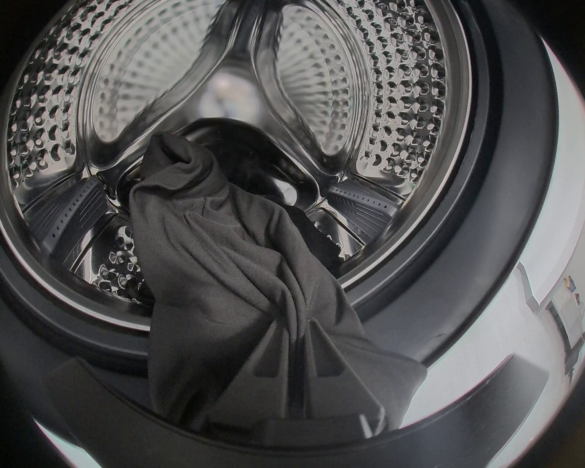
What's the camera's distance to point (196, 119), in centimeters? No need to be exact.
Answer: 15
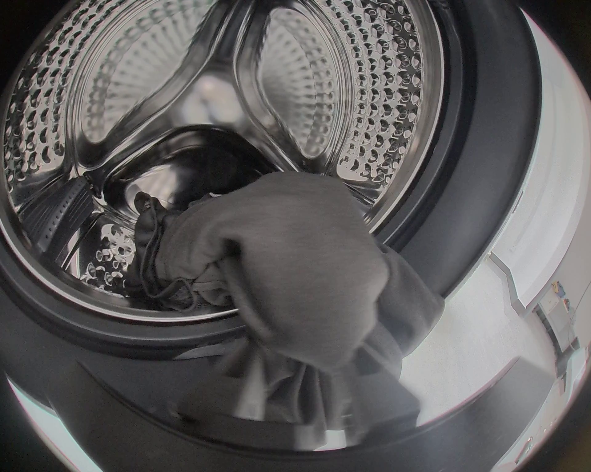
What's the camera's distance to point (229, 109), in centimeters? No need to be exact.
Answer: 18
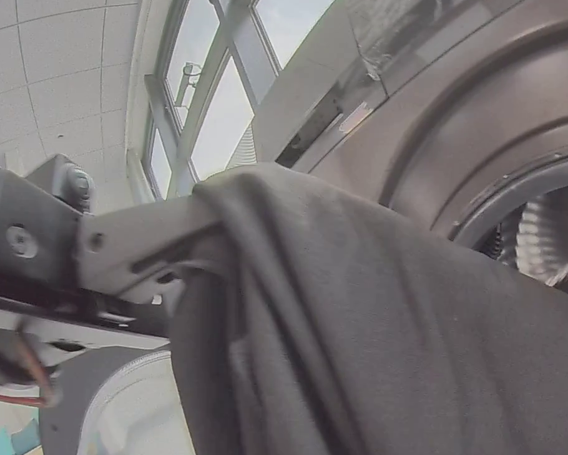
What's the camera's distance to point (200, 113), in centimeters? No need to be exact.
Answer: 231
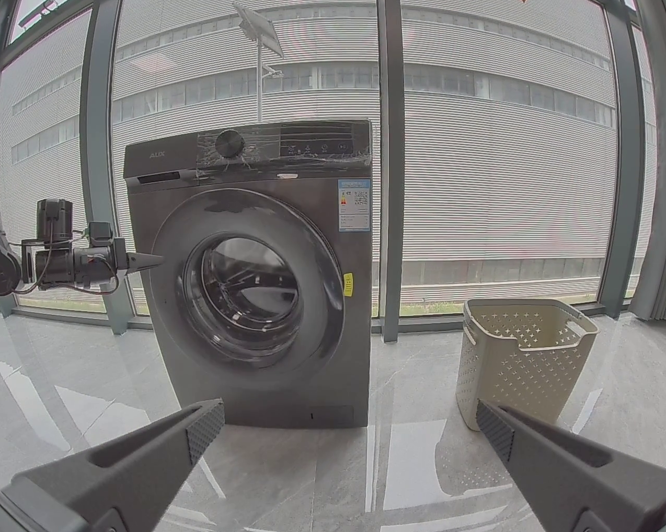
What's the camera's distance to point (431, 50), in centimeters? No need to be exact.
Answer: 95
